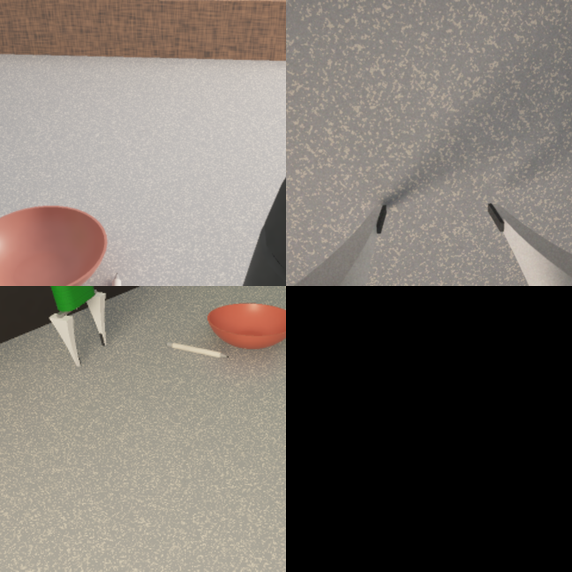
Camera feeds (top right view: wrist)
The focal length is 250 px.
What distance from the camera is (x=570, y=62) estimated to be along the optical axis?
15.5cm

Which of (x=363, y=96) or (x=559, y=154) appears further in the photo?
(x=559, y=154)

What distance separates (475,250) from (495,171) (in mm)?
56

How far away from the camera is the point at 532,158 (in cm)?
16.5

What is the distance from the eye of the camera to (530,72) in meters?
0.15

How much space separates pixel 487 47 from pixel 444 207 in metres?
0.10

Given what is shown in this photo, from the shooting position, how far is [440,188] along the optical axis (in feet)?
0.52

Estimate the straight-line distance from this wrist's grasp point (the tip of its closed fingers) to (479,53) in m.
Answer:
0.09

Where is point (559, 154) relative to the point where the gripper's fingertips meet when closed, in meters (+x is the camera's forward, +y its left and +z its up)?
(0.017, -0.080, 0.031)

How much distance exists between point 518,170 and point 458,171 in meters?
0.04

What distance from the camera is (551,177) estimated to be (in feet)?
0.56

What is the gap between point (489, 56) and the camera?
144 mm

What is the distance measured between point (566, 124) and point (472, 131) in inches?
2.45

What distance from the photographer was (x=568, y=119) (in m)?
0.16

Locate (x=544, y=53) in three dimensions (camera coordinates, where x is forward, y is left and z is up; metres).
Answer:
(0.150, -0.067, 0.052)

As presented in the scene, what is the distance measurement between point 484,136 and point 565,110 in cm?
5.4

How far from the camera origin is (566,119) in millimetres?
163

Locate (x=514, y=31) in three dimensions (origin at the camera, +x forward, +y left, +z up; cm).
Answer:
(14.3, -4.8, 6.2)

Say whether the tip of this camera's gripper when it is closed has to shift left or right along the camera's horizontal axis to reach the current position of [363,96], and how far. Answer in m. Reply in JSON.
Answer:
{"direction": "left", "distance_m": 0.040}

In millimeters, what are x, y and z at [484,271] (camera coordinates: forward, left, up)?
(179, -39, -90)

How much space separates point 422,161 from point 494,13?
91 millimetres

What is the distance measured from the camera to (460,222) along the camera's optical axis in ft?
0.54
